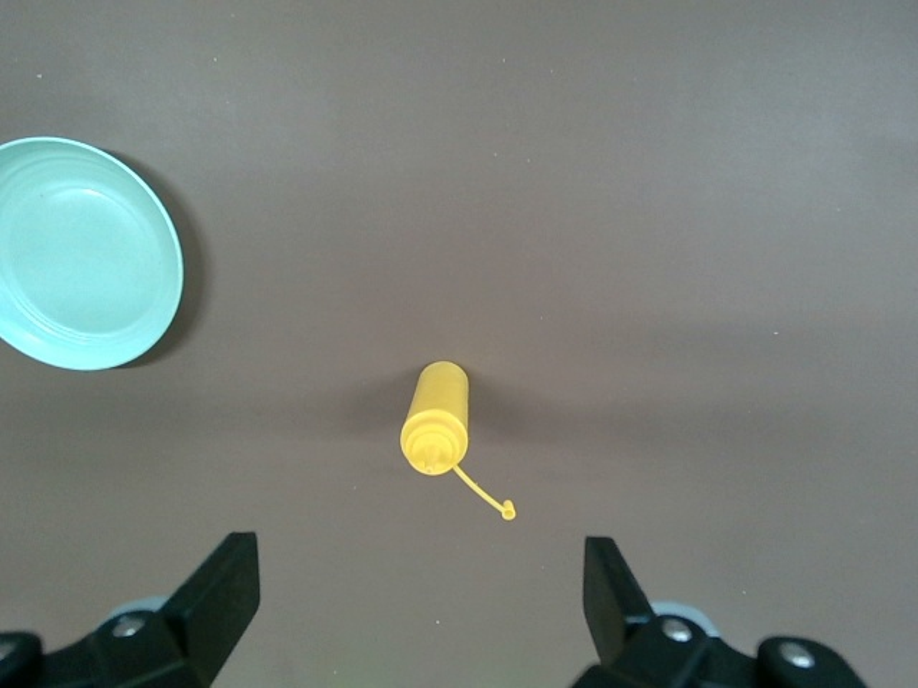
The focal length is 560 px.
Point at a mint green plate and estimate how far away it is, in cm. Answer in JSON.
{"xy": [91, 251], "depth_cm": 49.0}
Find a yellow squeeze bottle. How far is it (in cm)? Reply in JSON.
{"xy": [435, 433], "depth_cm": 37.3}
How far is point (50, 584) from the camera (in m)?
0.59
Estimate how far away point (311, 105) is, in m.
0.46
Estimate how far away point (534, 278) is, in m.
0.49
